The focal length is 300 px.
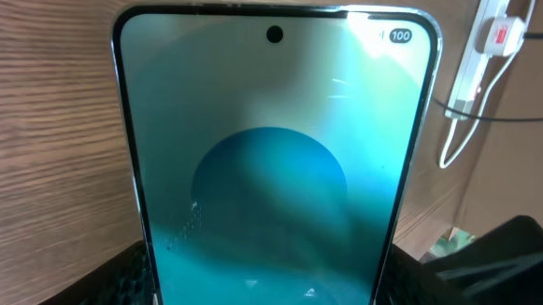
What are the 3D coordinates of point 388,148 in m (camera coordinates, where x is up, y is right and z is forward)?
(0.001, 0.028, 0.073)

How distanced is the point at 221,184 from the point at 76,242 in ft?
0.37

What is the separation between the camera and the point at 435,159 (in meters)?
0.52

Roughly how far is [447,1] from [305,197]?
380 millimetres

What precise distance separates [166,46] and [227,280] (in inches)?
2.54

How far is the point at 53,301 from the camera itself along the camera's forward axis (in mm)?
57

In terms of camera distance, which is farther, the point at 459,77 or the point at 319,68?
the point at 459,77

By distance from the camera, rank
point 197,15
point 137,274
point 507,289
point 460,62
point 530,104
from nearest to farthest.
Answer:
point 197,15 → point 137,274 → point 507,289 → point 460,62 → point 530,104

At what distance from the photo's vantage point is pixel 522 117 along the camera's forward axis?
0.71m

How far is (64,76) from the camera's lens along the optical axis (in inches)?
4.71

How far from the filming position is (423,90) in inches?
2.70

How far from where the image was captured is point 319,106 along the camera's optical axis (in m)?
0.07

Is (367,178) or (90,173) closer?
(367,178)

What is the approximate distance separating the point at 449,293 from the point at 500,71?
737 millimetres

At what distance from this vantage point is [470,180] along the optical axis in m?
0.81

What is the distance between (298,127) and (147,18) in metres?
0.04

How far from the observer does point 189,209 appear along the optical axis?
7.8 centimetres

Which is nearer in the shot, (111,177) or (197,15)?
(197,15)

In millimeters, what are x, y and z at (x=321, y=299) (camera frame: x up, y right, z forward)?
(-44, 15, 90)

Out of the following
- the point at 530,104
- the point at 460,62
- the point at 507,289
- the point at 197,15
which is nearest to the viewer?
the point at 197,15

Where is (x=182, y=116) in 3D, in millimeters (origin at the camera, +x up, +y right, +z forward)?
(8, -20, 69)

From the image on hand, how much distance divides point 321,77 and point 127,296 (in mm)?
72

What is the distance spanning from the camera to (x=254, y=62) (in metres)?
0.07
